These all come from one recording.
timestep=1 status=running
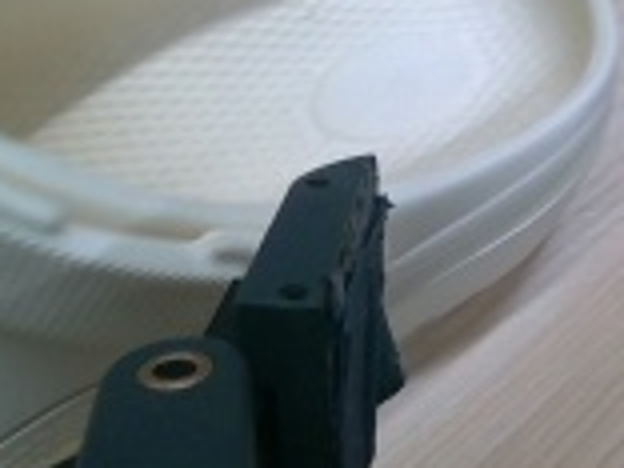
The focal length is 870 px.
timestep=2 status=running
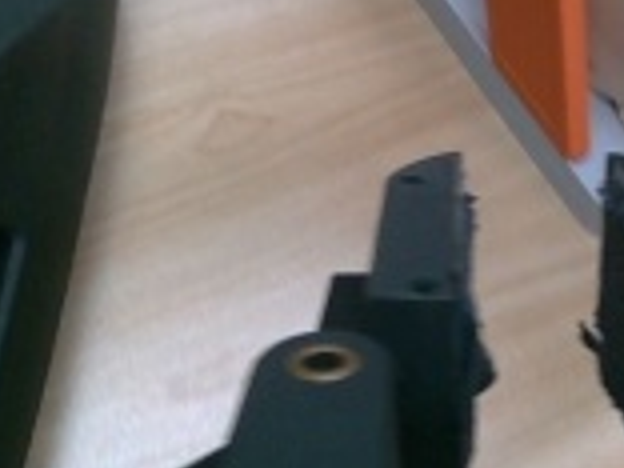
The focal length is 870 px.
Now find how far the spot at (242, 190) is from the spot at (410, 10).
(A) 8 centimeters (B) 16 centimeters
(A)

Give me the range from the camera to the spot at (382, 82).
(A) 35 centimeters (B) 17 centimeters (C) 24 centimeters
(C)

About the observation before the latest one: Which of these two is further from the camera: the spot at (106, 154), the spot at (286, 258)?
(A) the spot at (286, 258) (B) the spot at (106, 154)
(B)

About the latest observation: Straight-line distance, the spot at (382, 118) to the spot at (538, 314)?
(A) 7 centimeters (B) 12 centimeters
(A)

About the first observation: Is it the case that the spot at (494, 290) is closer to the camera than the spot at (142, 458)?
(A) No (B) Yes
(A)

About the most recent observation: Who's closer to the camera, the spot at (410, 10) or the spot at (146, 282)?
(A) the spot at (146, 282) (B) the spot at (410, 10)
(A)

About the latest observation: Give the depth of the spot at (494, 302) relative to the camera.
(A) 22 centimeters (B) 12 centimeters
(A)

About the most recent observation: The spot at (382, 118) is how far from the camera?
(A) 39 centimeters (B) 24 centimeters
(B)

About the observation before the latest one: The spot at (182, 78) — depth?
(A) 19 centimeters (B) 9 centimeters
(A)

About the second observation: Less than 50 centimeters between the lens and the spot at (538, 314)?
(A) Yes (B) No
(A)

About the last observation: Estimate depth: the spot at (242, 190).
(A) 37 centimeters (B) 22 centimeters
(B)

